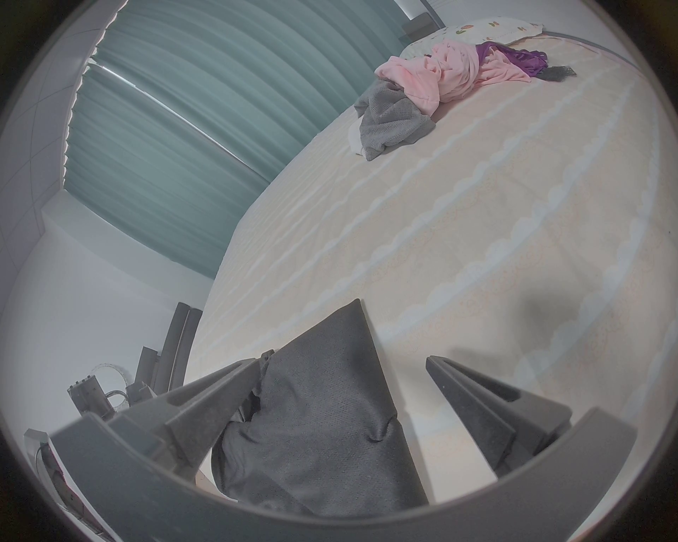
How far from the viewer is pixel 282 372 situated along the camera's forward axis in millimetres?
168

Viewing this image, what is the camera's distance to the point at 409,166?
0.225 m

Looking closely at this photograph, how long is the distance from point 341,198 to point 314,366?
26.9 centimetres

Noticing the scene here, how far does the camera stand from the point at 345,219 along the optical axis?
0.271 m

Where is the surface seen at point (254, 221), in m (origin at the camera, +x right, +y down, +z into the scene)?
(-0.402, -0.244, 0.818)

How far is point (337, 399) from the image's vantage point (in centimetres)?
12.3

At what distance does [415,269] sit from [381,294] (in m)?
0.040

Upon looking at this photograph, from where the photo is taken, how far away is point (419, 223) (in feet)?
0.573

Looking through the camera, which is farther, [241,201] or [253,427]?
[241,201]

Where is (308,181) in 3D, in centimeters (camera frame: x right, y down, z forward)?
(-8.7, -26.6, 50.3)

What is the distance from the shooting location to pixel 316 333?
17.4 centimetres

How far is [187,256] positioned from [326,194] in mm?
2458

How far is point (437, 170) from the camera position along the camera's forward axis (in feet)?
0.615

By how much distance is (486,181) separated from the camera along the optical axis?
0.452 ft

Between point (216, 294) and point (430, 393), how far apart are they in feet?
2.812

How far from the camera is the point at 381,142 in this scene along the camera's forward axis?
263 millimetres

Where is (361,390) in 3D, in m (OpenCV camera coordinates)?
(0.018, 0.089, 0.122)

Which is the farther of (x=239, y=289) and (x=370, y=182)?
(x=239, y=289)

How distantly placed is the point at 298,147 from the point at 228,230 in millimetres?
1137

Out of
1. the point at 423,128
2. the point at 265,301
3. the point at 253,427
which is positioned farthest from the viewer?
the point at 265,301

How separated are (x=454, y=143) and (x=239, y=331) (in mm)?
505

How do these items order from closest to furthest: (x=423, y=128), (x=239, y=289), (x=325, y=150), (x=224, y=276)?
(x=423, y=128), (x=239, y=289), (x=325, y=150), (x=224, y=276)
